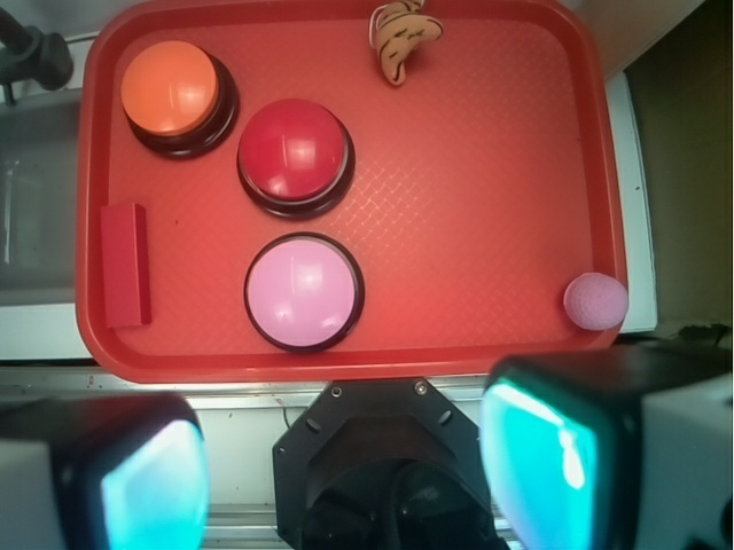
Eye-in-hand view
Of the tray at <482, 205> and the red button at <293, 146>, nearest the camera position is the red button.
The photo places point <431, 359> at a depth of 27.0 cm.
Of the two, point <295, 250> and point <436, 139>, the one nearest the camera is point <295, 250>.
The photo places point <75, 210> at a depth of 28.4 cm.
Relative to the camera, point <320, 156> sits at a depth of 24.8 cm.
The distance from the tray at <482, 205> to the red button at <293, 146> is 14.7 cm.
